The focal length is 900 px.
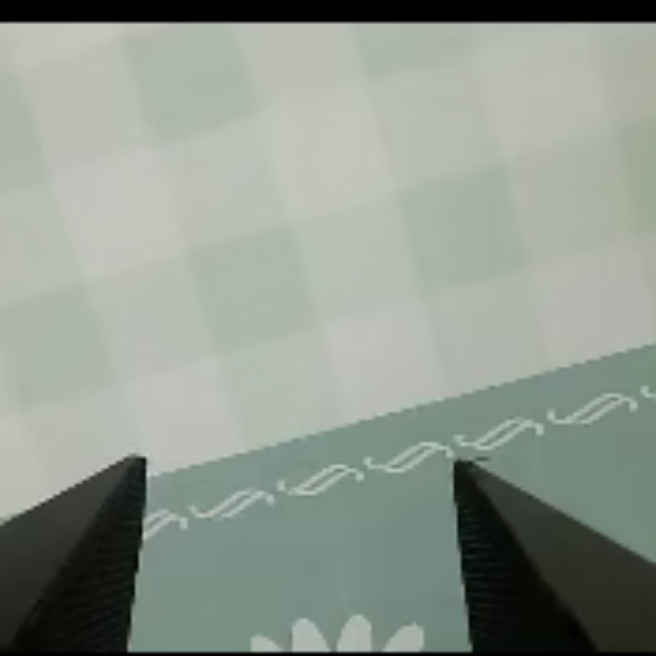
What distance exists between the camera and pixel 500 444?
33.5 cm

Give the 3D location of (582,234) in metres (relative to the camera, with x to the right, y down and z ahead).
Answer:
(0.091, -0.033, 0.323)

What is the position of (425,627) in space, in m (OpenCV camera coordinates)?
(0.038, 0.116, 0.347)

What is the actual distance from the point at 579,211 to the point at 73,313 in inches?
7.36

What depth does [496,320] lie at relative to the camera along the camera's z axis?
12.95 inches

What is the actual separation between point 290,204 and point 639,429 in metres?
0.15

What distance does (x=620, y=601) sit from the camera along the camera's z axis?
0.08 metres

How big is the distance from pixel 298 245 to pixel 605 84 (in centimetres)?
12.0

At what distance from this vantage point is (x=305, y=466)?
0.34 meters

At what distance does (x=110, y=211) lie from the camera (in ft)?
1.07

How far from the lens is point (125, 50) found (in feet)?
1.04

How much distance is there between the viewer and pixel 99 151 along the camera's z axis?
322mm

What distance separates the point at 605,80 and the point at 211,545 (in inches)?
8.73

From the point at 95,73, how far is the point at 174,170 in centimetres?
4.3

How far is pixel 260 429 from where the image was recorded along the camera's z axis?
33.7 centimetres

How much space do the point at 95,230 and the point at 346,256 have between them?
0.09 meters

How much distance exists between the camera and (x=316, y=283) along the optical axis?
0.33 m

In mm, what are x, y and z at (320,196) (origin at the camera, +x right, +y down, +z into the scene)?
(-3, -47, 323)
